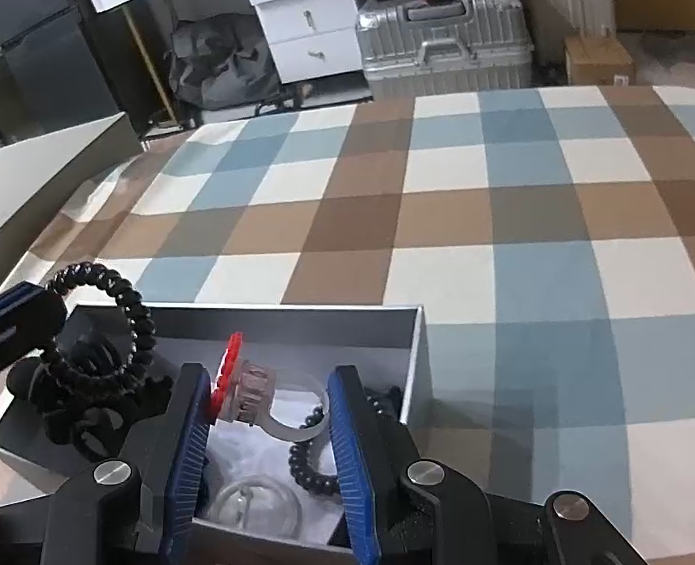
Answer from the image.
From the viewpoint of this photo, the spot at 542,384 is 8.5 inches away.
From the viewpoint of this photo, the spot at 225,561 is 6.7 inches away.
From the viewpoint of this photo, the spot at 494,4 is 42.0 inches away.
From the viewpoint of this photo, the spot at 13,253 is 16.0 inches away.
